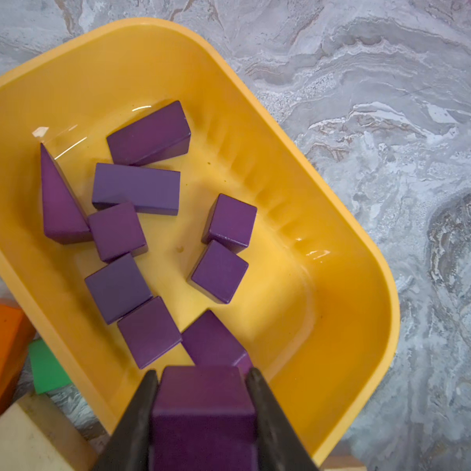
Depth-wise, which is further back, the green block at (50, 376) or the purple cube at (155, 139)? the purple cube
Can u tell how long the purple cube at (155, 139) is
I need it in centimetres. roughly 6.2 cm
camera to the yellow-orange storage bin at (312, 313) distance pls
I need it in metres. roughly 0.202 m
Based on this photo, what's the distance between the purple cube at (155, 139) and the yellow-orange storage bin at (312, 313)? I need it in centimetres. roughly 17.0 cm
